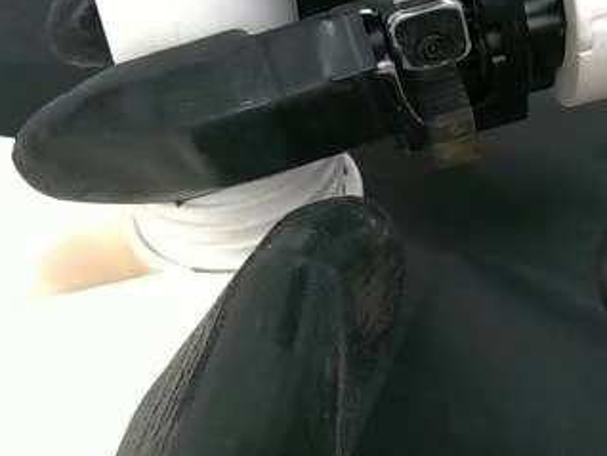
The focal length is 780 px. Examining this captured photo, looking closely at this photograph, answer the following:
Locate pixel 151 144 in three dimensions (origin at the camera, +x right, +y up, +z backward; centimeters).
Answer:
(-2.2, 1.3, -12.1)

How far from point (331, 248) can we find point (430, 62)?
1.90 inches

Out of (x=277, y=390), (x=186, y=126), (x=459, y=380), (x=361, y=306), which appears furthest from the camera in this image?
(x=459, y=380)

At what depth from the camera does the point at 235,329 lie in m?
0.068

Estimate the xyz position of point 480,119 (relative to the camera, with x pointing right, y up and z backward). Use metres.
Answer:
(0.030, 0.019, -0.131)

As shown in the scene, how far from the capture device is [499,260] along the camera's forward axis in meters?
0.192

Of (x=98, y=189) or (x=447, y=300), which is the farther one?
(x=447, y=300)

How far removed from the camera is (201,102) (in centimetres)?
11.8

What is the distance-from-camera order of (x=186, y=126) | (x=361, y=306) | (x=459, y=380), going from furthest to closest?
(x=459, y=380) → (x=186, y=126) → (x=361, y=306)

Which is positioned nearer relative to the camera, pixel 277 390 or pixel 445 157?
pixel 277 390

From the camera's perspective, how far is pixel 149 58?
0.123 meters

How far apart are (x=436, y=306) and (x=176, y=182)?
3.20 inches

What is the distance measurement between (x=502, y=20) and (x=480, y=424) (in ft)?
0.281

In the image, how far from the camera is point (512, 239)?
7.73 inches

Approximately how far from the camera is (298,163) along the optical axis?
12.5 centimetres

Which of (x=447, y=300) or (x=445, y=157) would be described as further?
(x=447, y=300)

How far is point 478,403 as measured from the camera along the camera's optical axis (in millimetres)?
165

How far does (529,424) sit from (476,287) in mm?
38

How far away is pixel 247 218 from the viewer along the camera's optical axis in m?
0.141

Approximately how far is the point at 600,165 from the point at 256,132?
132mm

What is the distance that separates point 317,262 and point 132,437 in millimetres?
22

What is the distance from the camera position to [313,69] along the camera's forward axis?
115 millimetres

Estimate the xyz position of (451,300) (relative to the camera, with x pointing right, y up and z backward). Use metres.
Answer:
(0.035, -0.017, -0.185)
